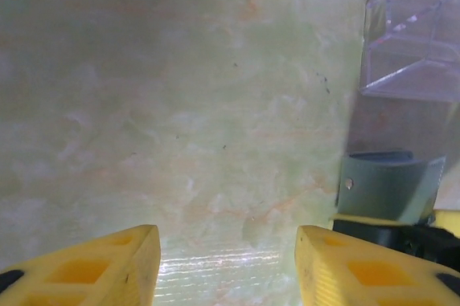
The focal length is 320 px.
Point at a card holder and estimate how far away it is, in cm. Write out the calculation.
Pixel: (388, 187)
Edges: (339, 177), (437, 192)
Apparent span = √((437 − 339)² + (192 − 177)²) = 99 px
Real span ≈ 6.4 cm
Distance = focal length × real span ÷ apparent span = 320 × 6.4 ÷ 99 = 20.7 cm
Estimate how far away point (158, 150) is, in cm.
17.2
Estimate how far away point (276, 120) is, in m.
0.195
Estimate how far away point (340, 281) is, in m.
0.062
